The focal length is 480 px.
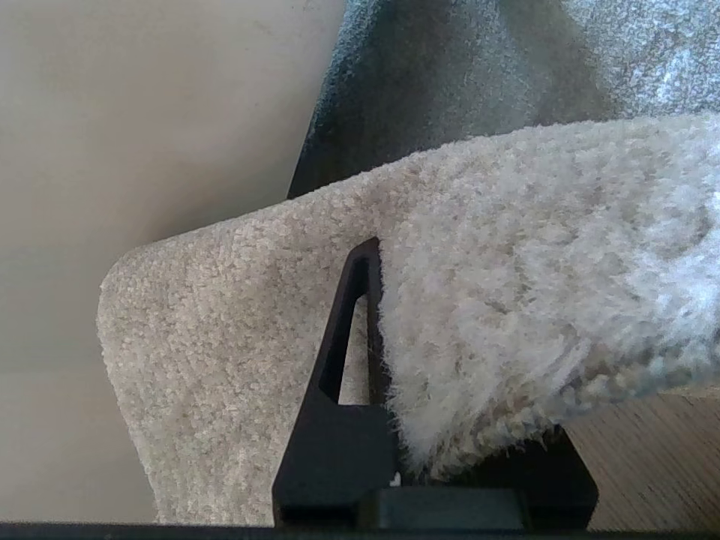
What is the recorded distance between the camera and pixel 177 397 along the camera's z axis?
0.599ft

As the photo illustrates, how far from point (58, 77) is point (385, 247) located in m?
0.128

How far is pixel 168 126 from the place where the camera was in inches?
7.72

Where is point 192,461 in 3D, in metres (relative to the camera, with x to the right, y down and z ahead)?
(-0.061, 0.070, 0.176)

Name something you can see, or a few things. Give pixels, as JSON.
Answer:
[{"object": "floor", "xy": [712, 464]}]

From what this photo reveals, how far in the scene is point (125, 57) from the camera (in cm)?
17.0

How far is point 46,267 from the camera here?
21.7 centimetres

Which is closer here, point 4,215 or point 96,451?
point 4,215

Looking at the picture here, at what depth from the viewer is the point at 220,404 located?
6.65 inches

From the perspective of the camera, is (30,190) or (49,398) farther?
(49,398)

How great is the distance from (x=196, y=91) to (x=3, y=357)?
0.556 ft

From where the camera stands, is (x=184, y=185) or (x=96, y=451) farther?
(x=96, y=451)

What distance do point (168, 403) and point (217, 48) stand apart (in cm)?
13.6

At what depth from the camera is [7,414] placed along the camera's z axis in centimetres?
27.7

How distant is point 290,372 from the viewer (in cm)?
15.4

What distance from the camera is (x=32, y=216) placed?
0.197m

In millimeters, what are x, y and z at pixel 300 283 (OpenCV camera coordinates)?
(-19, 5, 155)

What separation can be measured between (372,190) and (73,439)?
0.305 m
